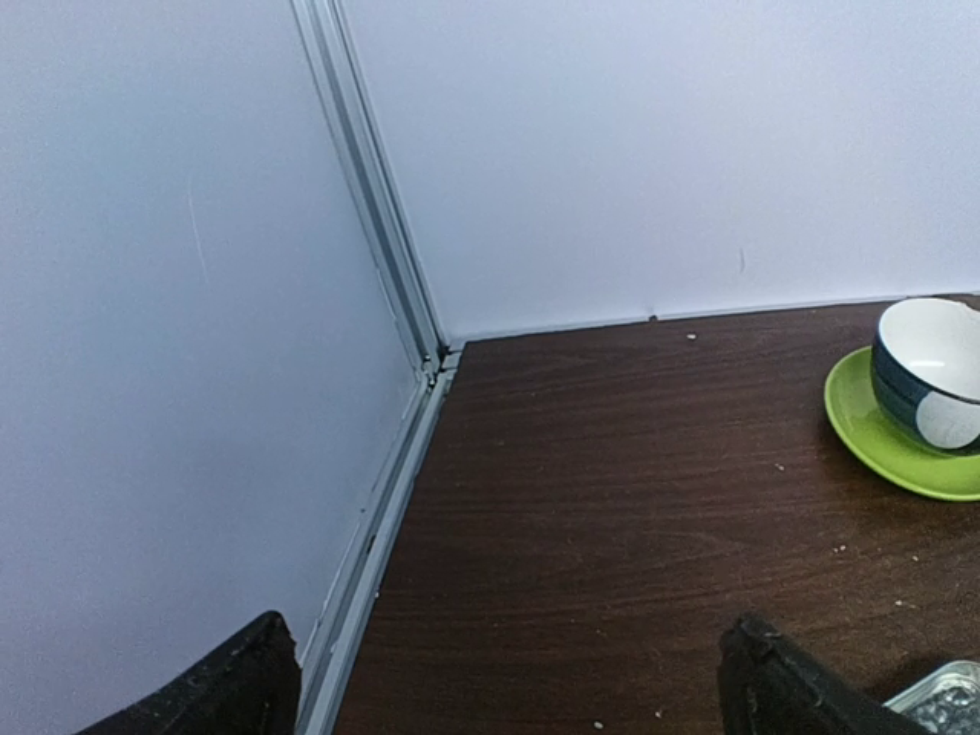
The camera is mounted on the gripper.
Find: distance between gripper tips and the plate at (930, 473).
0.282 m
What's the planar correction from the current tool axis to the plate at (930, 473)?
0.247 m to the right and 0.055 m down
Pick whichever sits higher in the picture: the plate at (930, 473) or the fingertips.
the plate at (930, 473)
